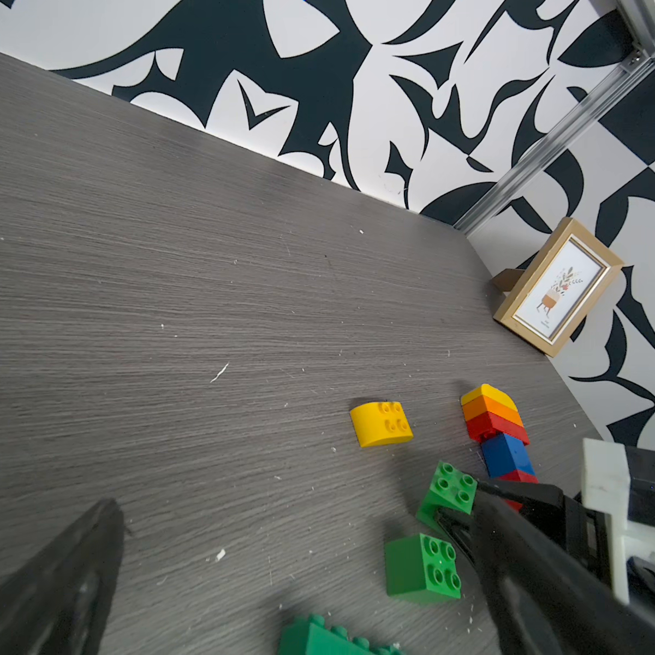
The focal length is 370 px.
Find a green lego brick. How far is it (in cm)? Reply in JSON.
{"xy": [421, 558], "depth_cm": 25.2}
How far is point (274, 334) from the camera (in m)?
0.351
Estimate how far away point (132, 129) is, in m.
0.418
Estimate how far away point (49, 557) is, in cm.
7.2
